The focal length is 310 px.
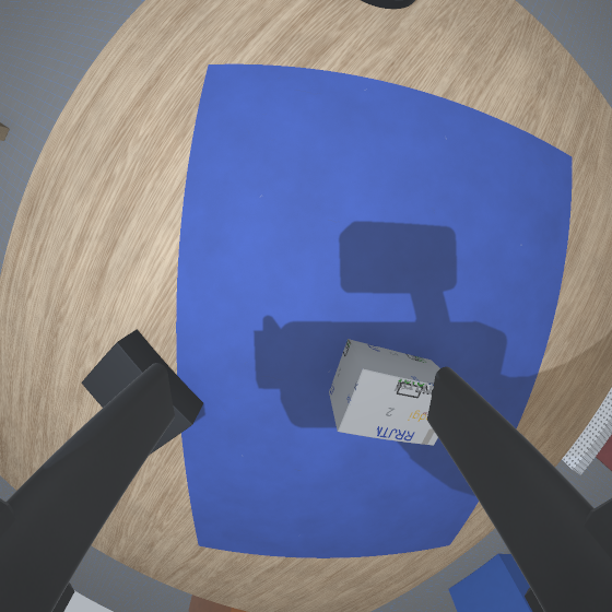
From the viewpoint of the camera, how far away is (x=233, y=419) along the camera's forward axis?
31.4 cm

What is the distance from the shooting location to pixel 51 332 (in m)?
0.285

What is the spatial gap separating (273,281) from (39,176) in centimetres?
31.6

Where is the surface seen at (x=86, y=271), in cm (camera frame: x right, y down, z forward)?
(-23.7, -3.7, 27.1)

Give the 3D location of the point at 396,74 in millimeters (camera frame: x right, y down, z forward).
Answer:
(91, -233, 238)

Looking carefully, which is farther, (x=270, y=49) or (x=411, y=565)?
(x=411, y=565)

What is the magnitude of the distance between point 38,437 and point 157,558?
0.312 metres

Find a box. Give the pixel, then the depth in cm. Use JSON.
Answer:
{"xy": [384, 393], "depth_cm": 23.2}

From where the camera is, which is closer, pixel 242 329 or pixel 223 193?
pixel 223 193

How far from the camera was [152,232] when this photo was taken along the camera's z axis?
266 millimetres

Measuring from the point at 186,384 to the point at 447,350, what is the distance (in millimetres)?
283

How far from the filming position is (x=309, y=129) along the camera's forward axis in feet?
0.822

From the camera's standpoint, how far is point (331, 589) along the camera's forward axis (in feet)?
1.376

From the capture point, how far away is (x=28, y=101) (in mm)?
755

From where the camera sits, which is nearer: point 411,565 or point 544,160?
point 544,160

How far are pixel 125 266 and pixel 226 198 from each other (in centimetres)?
12.6

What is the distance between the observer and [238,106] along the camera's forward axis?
242 millimetres

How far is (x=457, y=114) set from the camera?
247mm
